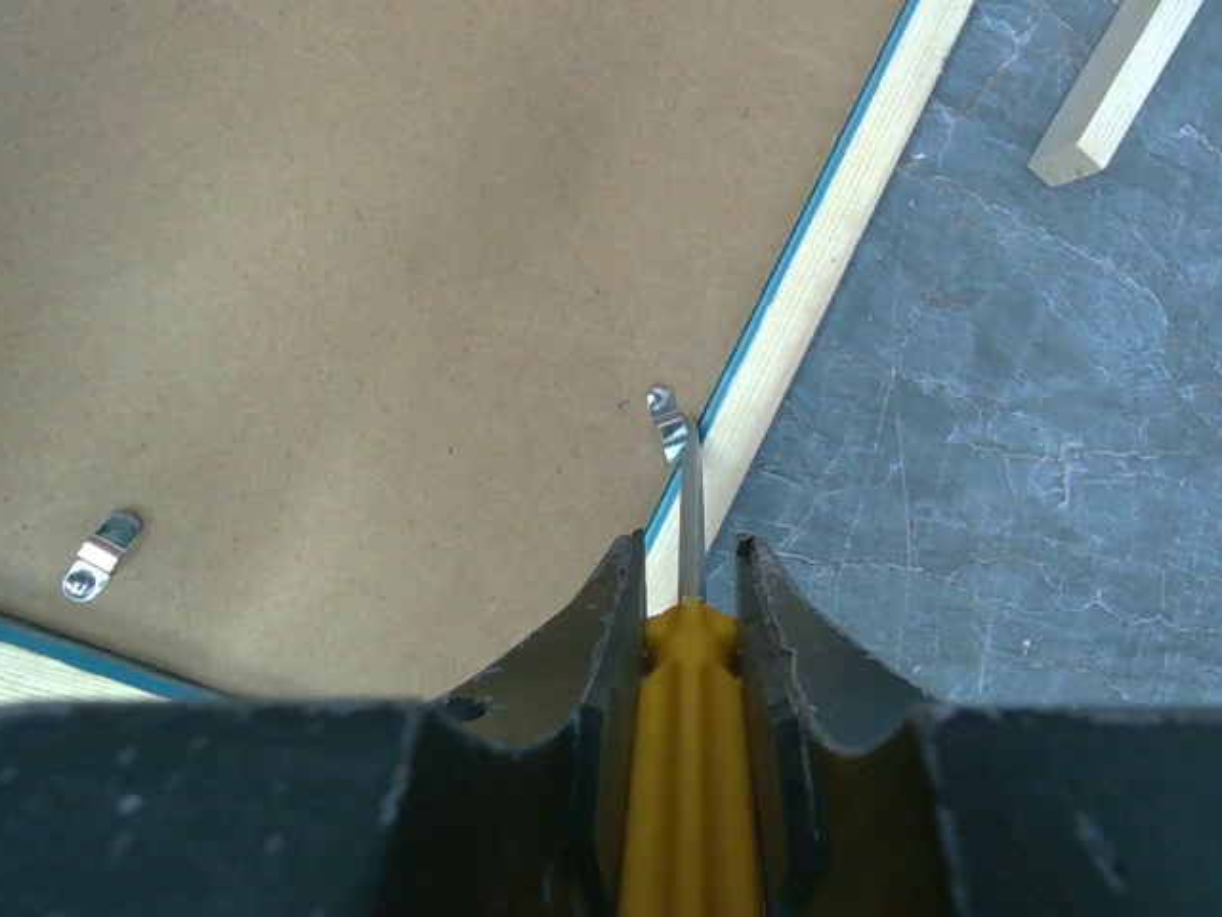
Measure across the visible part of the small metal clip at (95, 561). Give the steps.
Actual span ≈ 2.3 cm
Opposite edges: (71, 598), (128, 512)
Span in pixels = √((128 − 71)² + (598 − 512)²) = 103 px
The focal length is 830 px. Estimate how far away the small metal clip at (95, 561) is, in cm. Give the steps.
Depth = focal length × actual span ÷ span in pixels = 830 × 2.3 ÷ 103 = 18.5 cm
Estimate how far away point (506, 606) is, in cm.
21.6
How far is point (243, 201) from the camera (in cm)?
19.2
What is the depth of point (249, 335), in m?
0.19
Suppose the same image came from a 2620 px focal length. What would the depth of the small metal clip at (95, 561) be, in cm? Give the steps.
Depth = focal length × actual span ÷ span in pixels = 2620 × 2.3 ÷ 103 = 58.5 cm
